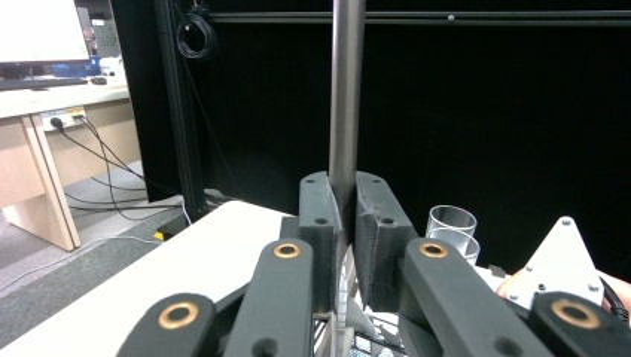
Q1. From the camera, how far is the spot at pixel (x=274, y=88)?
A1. Approximately 132.4 centimeters

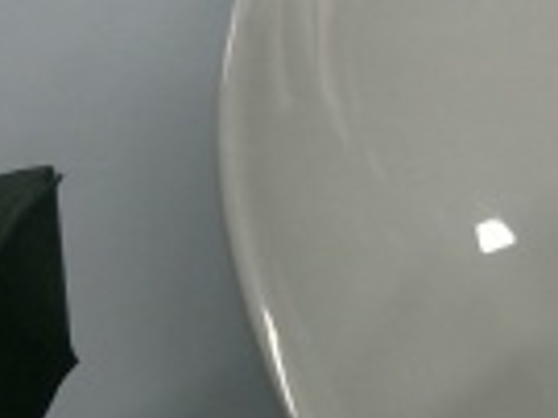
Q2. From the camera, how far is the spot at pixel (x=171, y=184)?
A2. Approximately 15.3 centimeters

